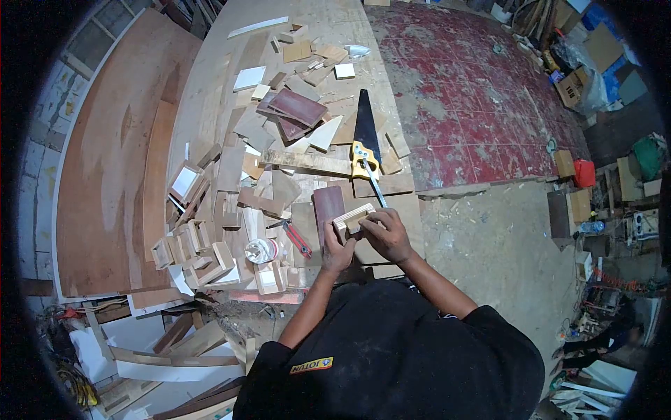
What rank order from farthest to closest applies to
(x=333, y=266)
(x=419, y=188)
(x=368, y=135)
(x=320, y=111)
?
(x=419, y=188), (x=368, y=135), (x=320, y=111), (x=333, y=266)

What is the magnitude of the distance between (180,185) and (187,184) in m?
0.057

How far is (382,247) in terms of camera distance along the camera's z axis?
455 mm

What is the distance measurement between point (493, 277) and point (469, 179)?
81.3 cm

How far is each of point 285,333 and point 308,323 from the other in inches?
2.52

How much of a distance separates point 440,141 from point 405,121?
0.290 m

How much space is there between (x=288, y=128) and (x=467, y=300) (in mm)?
800

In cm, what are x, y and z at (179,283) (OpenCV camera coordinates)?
(-75.0, 29.6, 71.2)

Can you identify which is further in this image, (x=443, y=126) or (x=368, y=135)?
(x=443, y=126)

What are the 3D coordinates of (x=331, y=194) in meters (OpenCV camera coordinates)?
(-0.053, -0.079, 0.722)

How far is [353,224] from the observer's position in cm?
49.1

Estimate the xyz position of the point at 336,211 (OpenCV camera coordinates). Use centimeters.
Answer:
(-3.6, -2.0, 71.8)

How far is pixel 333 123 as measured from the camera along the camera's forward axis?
2.527 ft

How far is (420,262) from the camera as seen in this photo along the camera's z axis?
471mm

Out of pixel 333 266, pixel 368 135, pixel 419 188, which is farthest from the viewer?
pixel 419 188

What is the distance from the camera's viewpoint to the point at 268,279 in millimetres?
713

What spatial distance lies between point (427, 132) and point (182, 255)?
5.280ft

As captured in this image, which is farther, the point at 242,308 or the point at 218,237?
the point at 242,308

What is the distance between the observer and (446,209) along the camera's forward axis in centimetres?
146.7

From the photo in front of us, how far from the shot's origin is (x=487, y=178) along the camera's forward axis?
53.60 inches

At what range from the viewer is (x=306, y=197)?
0.761 meters

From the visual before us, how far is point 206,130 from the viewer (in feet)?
2.529

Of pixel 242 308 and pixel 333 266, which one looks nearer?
pixel 333 266
